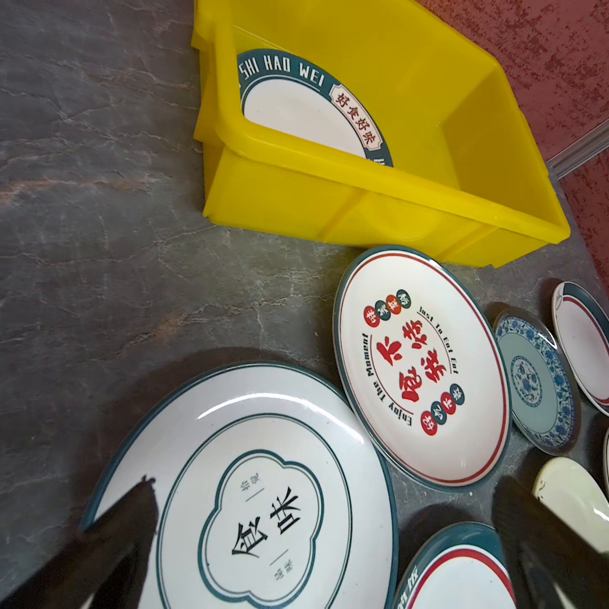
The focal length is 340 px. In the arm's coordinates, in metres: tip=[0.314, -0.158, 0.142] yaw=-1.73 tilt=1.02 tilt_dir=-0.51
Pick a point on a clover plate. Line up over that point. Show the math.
Clover plate: at (263, 506)
Going straight down, the gripper lands at: (210, 493)
Error right in the image ≈ 0.033 m
Error up in the image ≈ -0.007 m
Image right, in the arm's axes = (cos(yaw), sin(yaw)) = (cos(-1.73), sin(-1.73)) = (-0.159, -0.987)
Image up, in the arm's axes = (-sin(yaw), cos(yaw)) = (0.987, -0.159)
Move = error right × image right + error up × image up = 0.033 × (-0.159, -0.987) + (-0.007) × (0.987, -0.159) = (-0.012, -0.031) m
Goal = tip + move = (0.314, -0.158) + (-0.012, -0.031) = (0.302, -0.189) m
Length of the move = √((-0.012)² + (-0.031)²) = 0.033 m
Lined up already (within 0.02 m)? 0.033 ≥ 0.02, so no
